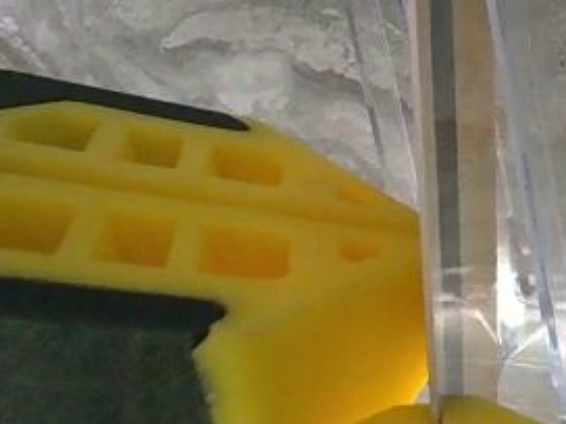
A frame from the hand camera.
> camera to the card @ <454, 159> distance pls
[centimetres] Write numbers in words.
nine centimetres
> How distant is the card @ <454, 159> from pixel <365, 400>? [centimetres] Write numbers in words.
three centimetres
> Say which is more distant from the camera: pixel <552, 350> or pixel <194, 244>.
pixel <552, 350>
> Depth check: which is nearer the camera, pixel <288, 341> or pixel <564, 96>?
pixel <288, 341>
> Estimate how far pixel <288, 341> lies from pixel <26, 134> in the physical scene. [centimetres] Write numbers in words.
five centimetres
> What's the depth to pixel <365, 400>? [centimetres] Write numbers in words.
ten centimetres
> Out of pixel <26, 134> and pixel <454, 111>, which is closer in?
pixel <454, 111>
